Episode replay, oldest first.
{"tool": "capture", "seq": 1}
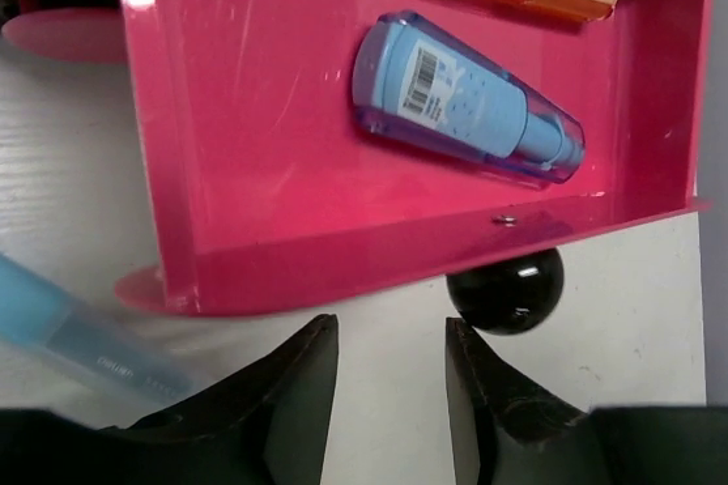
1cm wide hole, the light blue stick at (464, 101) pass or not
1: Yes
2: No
2
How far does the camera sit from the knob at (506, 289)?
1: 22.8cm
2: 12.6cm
2
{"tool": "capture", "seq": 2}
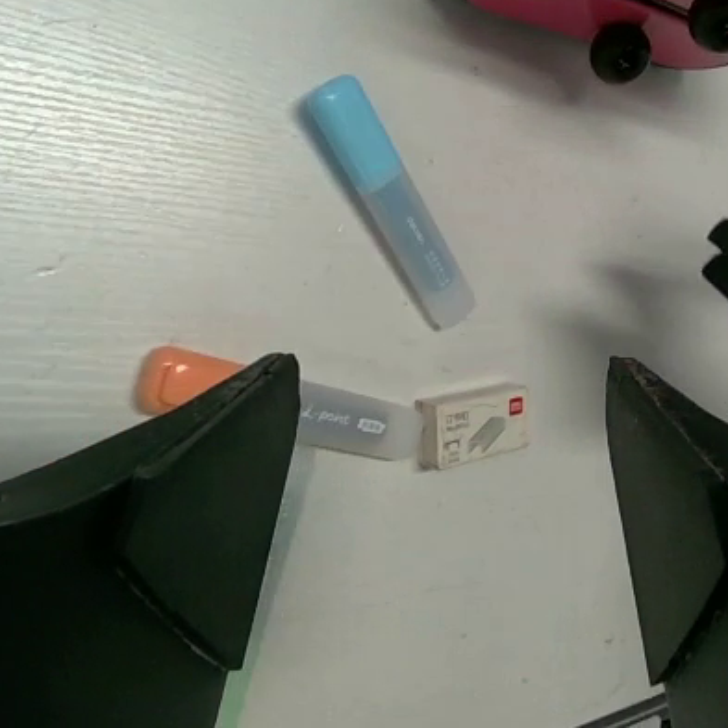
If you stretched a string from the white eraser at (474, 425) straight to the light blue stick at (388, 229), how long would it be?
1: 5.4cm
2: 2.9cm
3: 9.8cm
3
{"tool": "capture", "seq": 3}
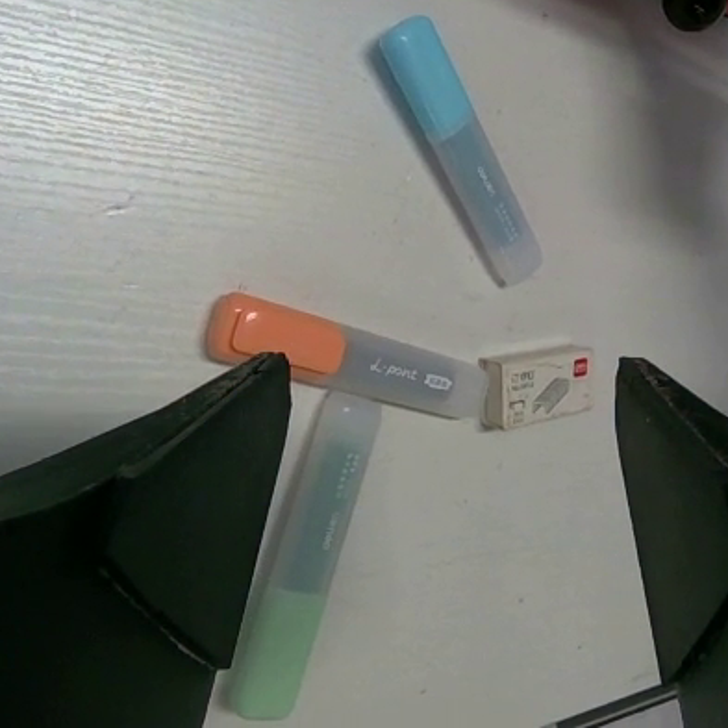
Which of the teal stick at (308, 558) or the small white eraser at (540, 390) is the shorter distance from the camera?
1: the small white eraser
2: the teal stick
2
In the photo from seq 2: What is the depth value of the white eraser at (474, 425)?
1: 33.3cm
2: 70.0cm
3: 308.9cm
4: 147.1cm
1
